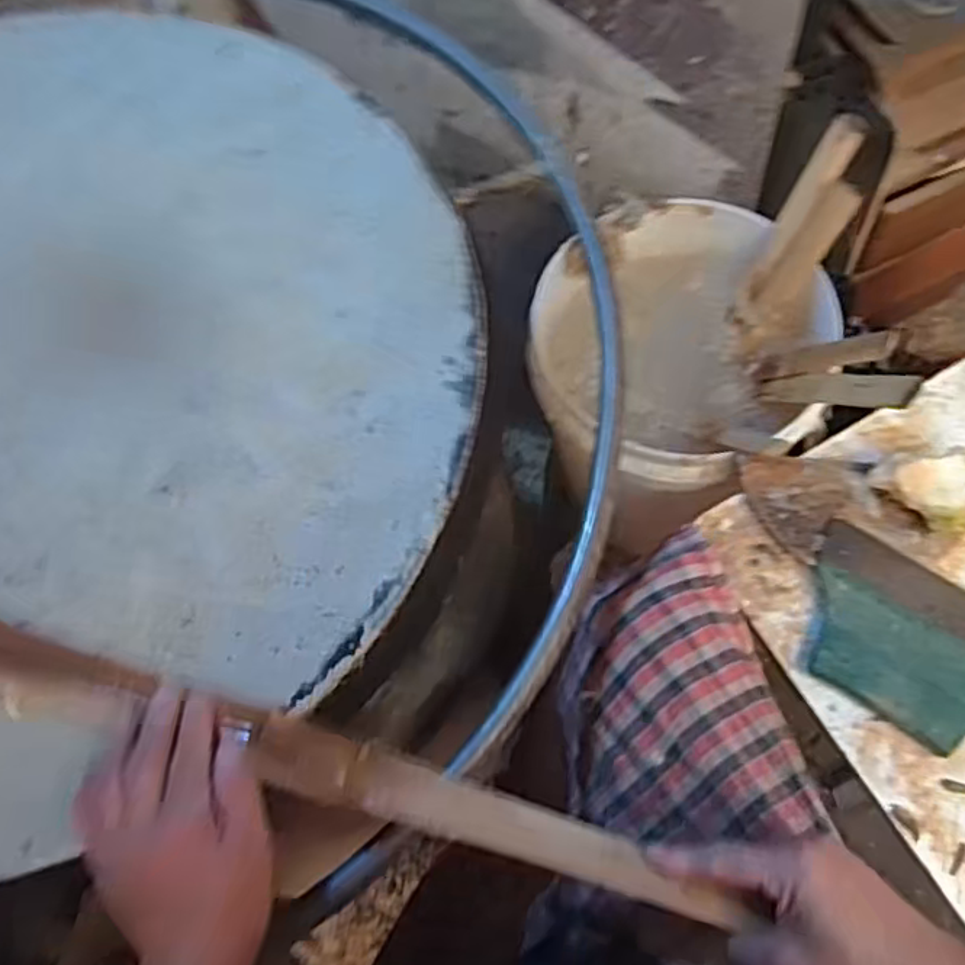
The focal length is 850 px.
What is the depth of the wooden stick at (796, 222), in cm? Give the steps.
Edge pixels: (865, 124), (741, 352)
True size ≈ 24.3 cm
Size in pixels = √((865 - 741)² + (352 - 124)²) = 260 px
Distance from the camera = focal length × true size / size in pixels = 850 × 24.3 / 260 = 79.4 cm
